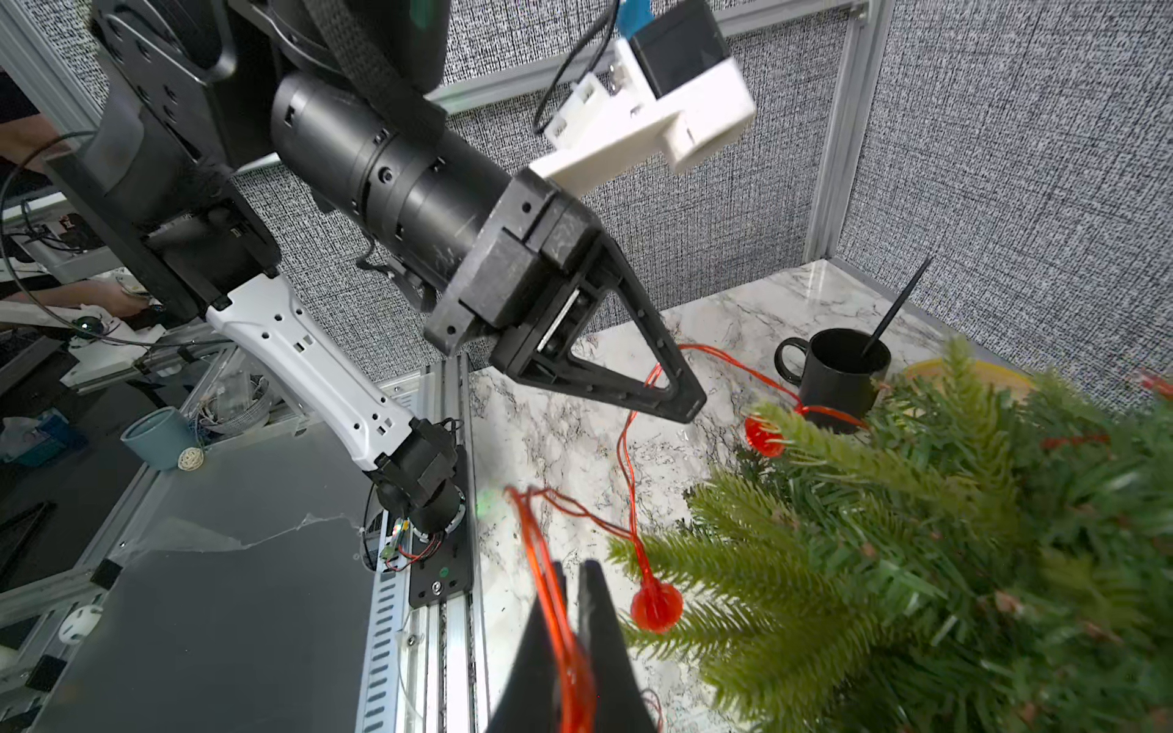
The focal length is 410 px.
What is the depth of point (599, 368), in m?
0.178
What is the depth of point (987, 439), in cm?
14.4
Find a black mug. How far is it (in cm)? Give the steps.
Position in the image: (840, 377)
Edge pixels: (821, 405), (840, 328)
Apparent size = √((840 − 821)² + (405 − 328)²) = 79 px
Real size ≈ 9.6 cm
Depth = focal length × real size ÷ apparent size = 410 × 9.6 ÷ 79 = 49.8 cm
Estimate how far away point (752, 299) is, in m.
0.759
